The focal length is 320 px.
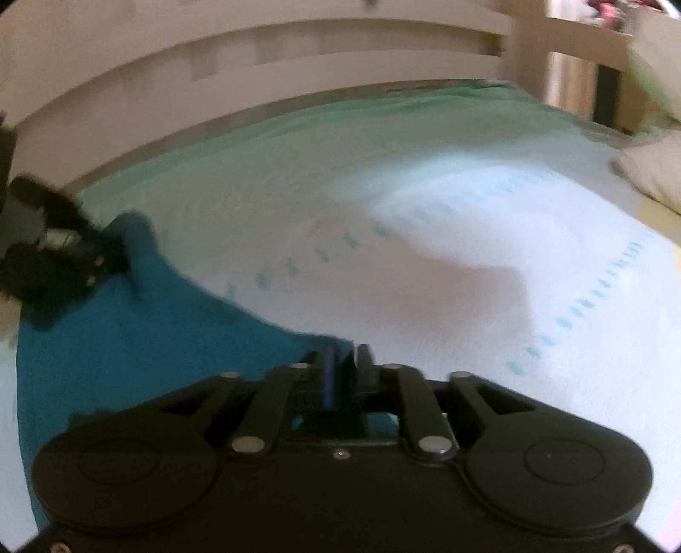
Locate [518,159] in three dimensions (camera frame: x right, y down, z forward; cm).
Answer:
(21.2, -15.4, 32.7)

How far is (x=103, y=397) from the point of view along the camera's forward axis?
0.136 metres

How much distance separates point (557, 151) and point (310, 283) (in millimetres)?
413

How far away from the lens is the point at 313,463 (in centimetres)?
5.3

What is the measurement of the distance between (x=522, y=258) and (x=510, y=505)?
19.1 centimetres

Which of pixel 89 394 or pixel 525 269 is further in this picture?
pixel 525 269

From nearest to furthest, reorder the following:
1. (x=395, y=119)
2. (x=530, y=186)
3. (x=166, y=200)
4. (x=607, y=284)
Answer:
1. (x=607, y=284)
2. (x=530, y=186)
3. (x=166, y=200)
4. (x=395, y=119)

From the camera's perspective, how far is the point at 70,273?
0.659 feet

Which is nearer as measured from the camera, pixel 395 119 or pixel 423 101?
pixel 395 119

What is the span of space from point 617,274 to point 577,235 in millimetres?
51

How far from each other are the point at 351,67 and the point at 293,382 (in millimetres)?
612

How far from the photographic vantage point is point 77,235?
0.210 metres

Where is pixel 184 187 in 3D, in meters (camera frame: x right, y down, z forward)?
(-0.198, -0.121, 0.346)

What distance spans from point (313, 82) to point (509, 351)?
0.553 metres

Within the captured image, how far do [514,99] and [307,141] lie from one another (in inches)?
22.61

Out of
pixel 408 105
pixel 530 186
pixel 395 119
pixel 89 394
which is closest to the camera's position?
pixel 89 394

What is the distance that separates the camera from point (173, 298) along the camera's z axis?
18.4 centimetres

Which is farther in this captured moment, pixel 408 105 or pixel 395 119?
pixel 408 105

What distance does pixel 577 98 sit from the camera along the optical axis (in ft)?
2.007

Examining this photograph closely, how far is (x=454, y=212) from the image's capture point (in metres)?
0.243

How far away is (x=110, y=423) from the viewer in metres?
0.053

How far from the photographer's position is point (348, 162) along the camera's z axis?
334mm

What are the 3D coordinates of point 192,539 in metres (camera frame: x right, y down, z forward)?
(-0.023, 0.038, 0.032)
